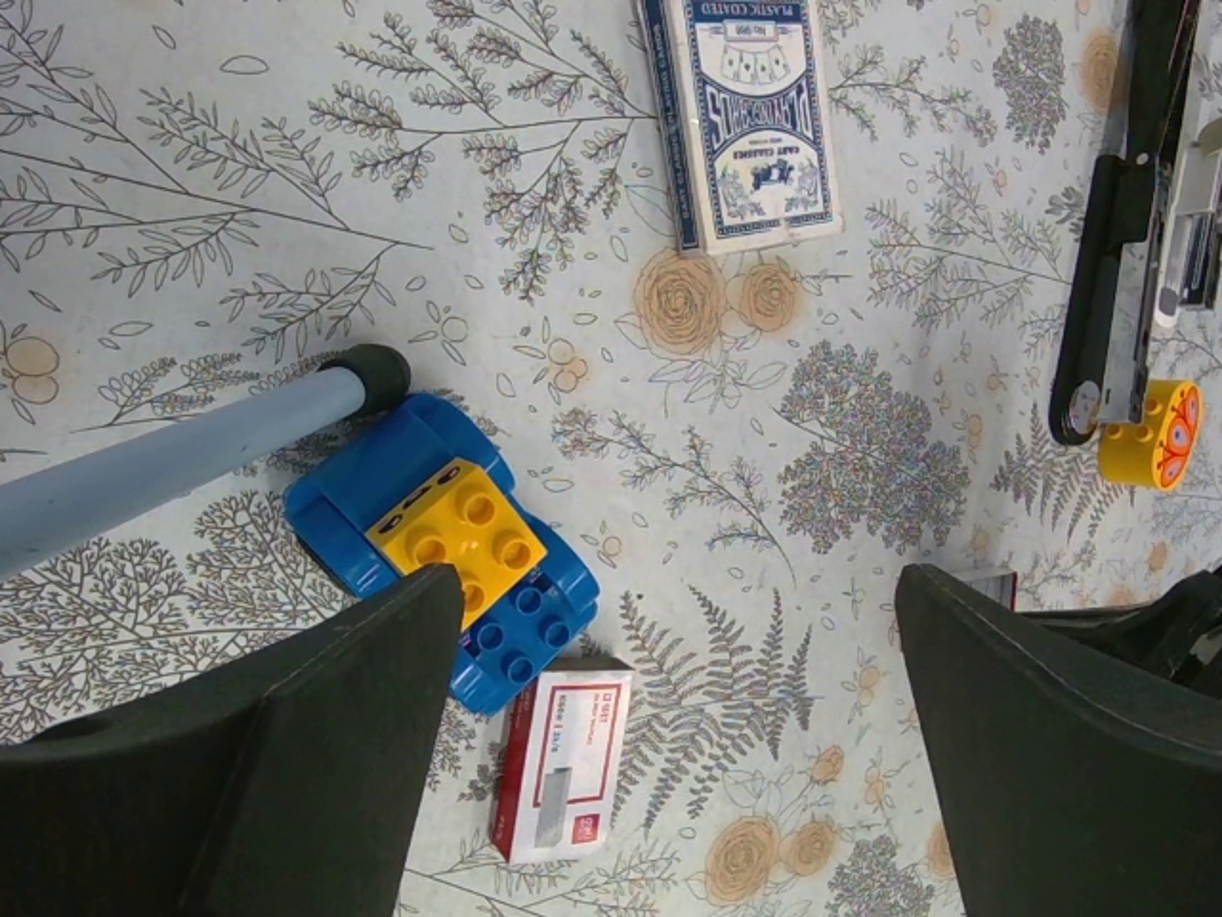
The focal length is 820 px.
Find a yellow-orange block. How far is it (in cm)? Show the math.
Location: (457, 524)
Endpoints: (414, 491), (505, 592)
Apparent span = √((505 - 414)² + (592 - 491)²) = 136 px
Physical span ≈ 3.5 cm
Distance = focal length · physical span / apparent span = 820 · 3.5 / 136 = 21.1 cm
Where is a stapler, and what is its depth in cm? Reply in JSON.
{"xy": [1165, 190], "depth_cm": 41.9}
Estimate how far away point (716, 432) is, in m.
0.32
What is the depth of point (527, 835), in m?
0.28
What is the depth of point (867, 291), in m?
0.35
